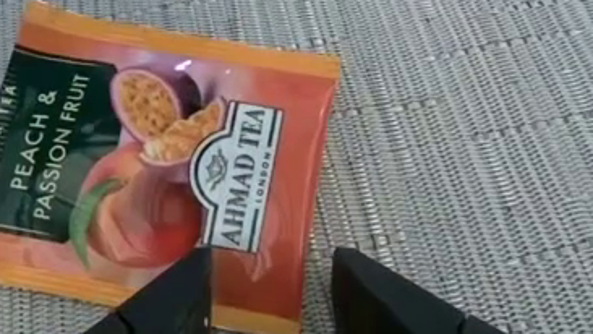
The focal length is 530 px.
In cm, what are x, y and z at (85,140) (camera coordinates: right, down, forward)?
(-4.7, -0.6, 11.1)

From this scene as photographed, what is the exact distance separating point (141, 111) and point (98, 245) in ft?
0.104

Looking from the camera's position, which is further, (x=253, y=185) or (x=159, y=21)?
(x=159, y=21)

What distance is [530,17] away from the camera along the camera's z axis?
146 millimetres

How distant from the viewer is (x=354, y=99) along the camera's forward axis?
0.422ft

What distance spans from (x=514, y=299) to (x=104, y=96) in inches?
3.85

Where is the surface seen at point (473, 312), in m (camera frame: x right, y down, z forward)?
(0.035, 0.029, 0.109)

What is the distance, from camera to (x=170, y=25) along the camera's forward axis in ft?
0.434

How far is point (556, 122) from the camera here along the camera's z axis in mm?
132

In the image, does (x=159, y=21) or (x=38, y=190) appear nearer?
(x=38, y=190)

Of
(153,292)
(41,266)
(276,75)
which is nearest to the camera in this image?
(153,292)

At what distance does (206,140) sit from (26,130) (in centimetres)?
4.1

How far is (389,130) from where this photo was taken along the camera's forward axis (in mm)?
126

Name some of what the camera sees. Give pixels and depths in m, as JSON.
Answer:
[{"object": "orange-red tea packet", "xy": [143, 162], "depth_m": 0.110}]

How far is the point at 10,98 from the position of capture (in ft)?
0.372

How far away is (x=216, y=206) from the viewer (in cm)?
10.8

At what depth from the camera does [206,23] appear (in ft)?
0.438

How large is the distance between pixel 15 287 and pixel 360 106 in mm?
86
